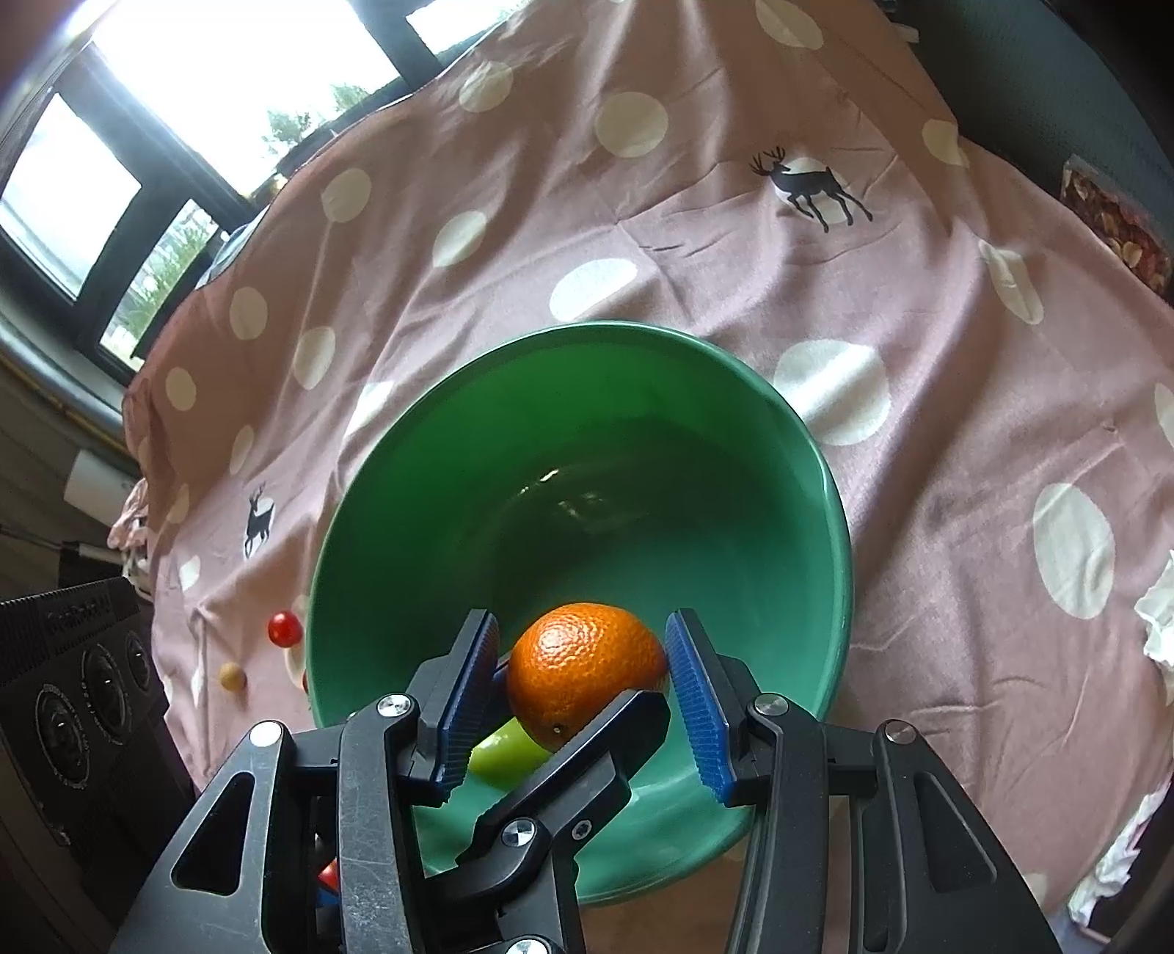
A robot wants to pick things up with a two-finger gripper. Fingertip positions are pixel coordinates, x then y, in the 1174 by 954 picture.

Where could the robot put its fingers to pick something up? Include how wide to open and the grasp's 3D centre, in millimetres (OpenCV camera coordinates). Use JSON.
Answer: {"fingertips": [[283, 663], [298, 598]], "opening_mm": 53, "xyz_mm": [-227, 98, 285]}

